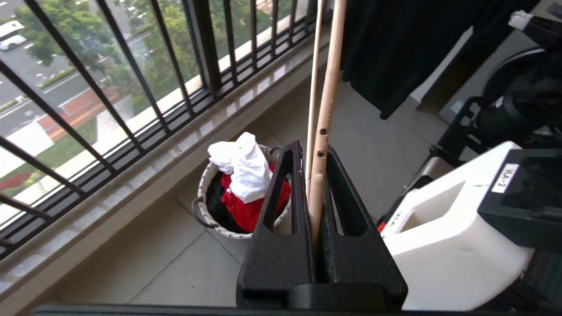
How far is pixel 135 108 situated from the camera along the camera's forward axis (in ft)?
3.49

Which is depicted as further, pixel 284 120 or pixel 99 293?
pixel 284 120

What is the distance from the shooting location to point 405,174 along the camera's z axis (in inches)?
64.88

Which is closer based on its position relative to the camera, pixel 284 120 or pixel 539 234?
pixel 539 234

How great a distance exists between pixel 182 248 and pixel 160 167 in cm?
41.5

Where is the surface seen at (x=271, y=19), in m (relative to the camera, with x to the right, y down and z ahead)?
(-0.046, -0.665, 1.346)

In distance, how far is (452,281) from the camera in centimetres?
32.2

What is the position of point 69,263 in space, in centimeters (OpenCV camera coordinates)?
(-88.0, 43.1, 118.0)

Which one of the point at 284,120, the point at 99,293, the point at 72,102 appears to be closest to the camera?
the point at 72,102

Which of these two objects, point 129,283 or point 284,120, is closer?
point 129,283

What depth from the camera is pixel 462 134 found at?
617 millimetres

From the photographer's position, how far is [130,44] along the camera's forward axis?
2.840 feet

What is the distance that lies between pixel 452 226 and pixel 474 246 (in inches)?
1.03

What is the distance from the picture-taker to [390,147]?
1.72 m

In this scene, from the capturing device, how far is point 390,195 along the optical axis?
158.0 cm

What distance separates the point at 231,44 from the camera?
3.917ft

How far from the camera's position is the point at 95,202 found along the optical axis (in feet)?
3.76

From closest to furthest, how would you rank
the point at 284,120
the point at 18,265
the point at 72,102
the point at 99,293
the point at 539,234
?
the point at 539,234, the point at 72,102, the point at 18,265, the point at 99,293, the point at 284,120

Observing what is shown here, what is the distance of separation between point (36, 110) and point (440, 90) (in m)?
2.13

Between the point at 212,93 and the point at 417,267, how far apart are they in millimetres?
1170

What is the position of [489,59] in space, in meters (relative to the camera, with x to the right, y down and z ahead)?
(1.021, -0.494, 1.393)

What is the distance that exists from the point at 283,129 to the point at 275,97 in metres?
0.19

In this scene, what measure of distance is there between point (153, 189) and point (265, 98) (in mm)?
740
